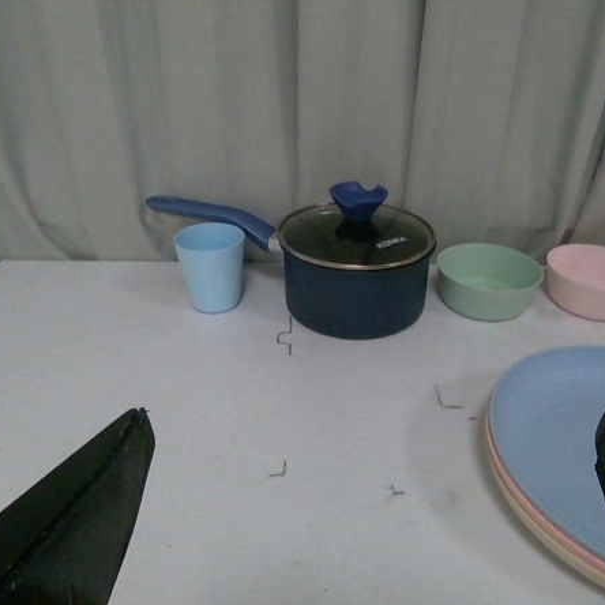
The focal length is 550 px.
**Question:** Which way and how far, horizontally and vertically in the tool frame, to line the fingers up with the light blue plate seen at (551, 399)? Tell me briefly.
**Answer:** It's 19.5cm right and 23.7cm down.

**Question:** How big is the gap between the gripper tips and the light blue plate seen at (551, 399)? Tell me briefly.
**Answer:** 41.5cm away.

